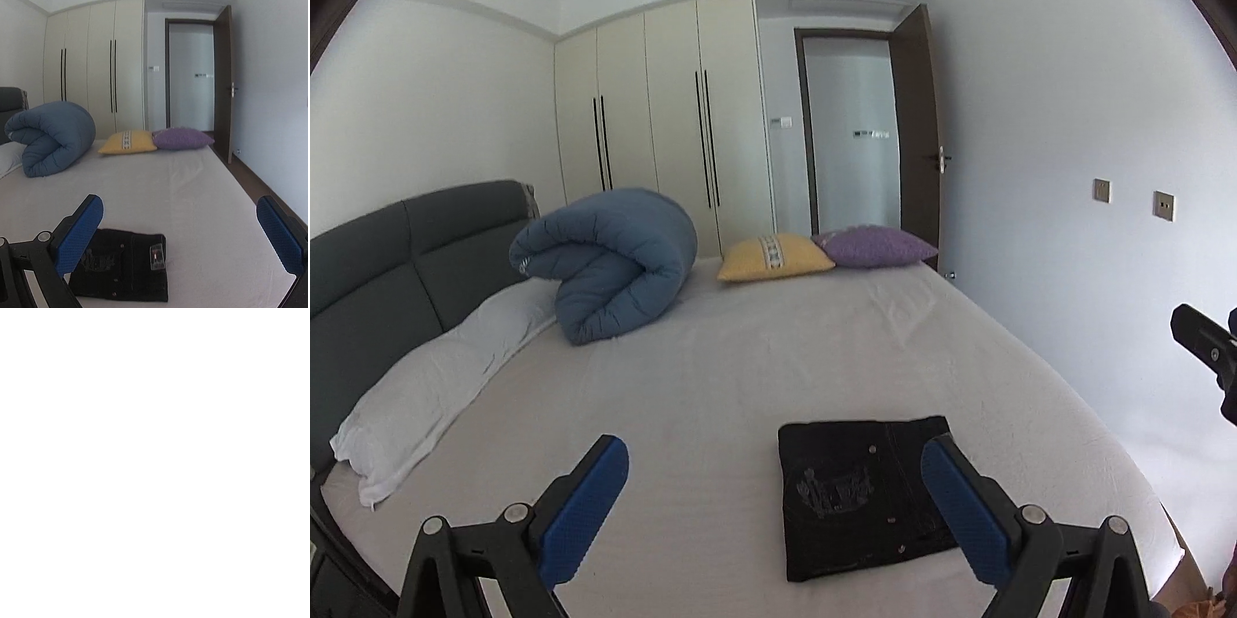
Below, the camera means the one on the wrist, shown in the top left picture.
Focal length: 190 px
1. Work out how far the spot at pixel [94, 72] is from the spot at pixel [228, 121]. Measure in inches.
77.3in.
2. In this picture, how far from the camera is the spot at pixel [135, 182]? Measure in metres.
0.919m.
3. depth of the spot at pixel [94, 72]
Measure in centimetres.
231.8cm.
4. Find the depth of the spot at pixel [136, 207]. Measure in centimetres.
71.6cm.
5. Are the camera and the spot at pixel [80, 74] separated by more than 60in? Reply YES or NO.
YES.
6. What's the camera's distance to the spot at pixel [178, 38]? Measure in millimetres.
2788mm.
